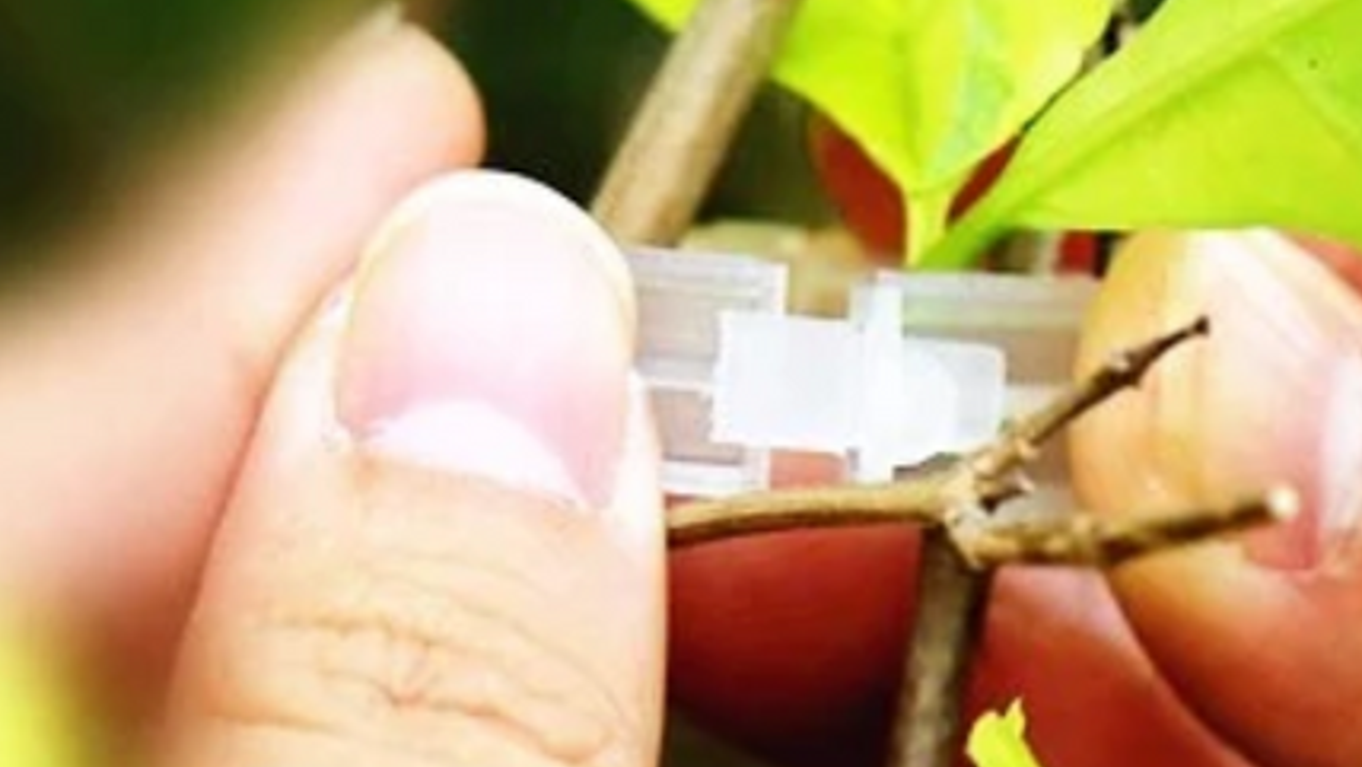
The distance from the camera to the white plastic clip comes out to 25.5 centimetres.
